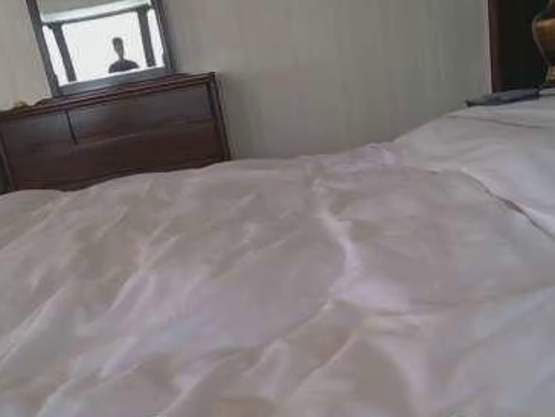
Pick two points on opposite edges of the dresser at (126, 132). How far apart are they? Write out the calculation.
Actual span ≈ 113.0 cm
Edge pixels: (2, 157), (221, 114)
Span in pixels = √((221 - 2)² + (157 - 114)²) = 223 px
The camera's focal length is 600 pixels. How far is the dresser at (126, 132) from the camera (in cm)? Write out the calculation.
Distance = focal length · actual span / span in pixels = 600 · 113.0 / 223 = 304.0 cm
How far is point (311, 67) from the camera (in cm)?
339.1
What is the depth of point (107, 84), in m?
3.333
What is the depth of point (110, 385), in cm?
50.8
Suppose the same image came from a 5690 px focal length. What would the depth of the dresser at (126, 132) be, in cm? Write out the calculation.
Distance = focal length · actual span / span in pixels = 5690 · 113.0 / 223 = 2883.3 cm
